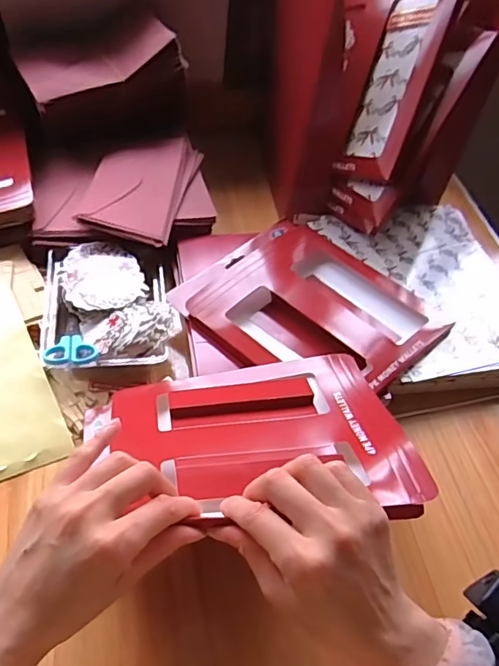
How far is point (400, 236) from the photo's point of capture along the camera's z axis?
0.681 m

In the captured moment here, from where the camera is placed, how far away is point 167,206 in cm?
63.6

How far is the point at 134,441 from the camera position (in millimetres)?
403

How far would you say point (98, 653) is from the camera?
326 mm

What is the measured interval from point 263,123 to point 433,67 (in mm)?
304

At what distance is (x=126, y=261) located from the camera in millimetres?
577

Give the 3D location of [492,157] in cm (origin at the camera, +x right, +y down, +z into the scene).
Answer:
(72.6, -48.4, 179.1)

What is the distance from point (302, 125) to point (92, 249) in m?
0.276

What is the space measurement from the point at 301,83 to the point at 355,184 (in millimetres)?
119

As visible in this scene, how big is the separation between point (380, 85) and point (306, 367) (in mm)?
326

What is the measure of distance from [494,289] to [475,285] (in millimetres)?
21

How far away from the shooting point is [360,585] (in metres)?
0.270

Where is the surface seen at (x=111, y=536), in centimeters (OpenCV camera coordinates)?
(-7.6, 11.3, 25.8)

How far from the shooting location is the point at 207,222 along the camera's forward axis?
2.134 ft

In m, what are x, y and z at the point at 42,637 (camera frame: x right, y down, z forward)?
(-0.117, 0.171, 0.249)

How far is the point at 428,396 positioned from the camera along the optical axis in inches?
20.66

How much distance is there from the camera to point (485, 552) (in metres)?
0.422

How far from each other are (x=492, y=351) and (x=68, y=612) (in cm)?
47.3
